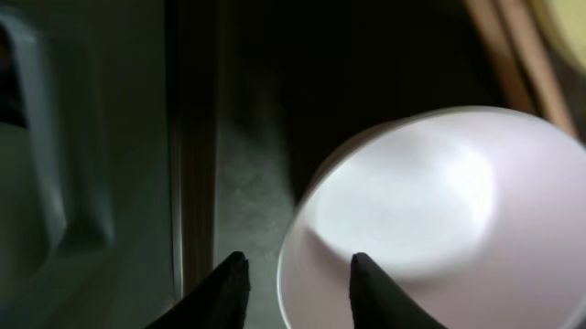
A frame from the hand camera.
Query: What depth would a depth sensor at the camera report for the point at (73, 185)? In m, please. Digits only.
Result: 0.076
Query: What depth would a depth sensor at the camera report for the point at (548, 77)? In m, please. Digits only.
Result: 0.130
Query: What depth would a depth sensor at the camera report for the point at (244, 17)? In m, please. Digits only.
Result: 0.117
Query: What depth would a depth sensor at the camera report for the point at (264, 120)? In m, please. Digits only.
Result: 0.130
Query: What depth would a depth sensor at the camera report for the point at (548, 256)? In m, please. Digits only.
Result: 0.121
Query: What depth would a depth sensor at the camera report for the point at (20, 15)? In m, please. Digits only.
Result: 0.061
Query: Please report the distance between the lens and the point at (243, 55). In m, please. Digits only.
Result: 0.121
